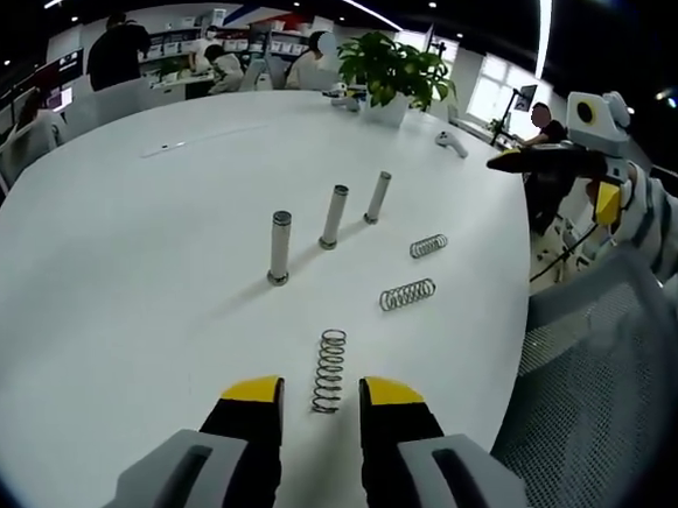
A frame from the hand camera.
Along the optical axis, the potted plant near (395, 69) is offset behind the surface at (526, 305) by thirty-three centimetres.
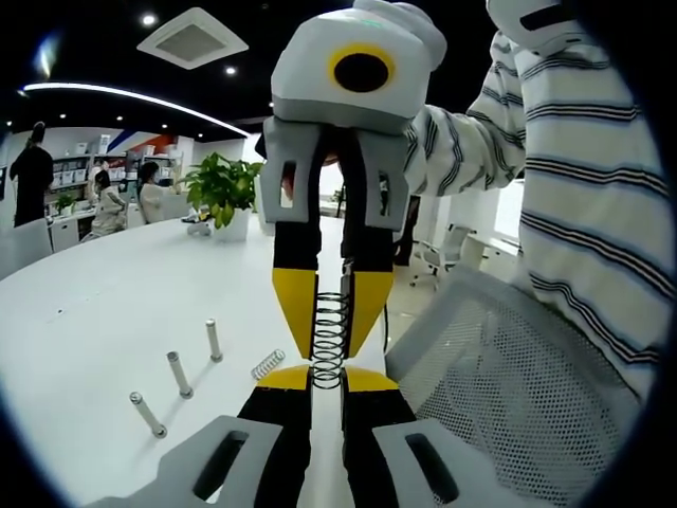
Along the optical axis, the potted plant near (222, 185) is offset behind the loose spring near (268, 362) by forty-one centimetres.
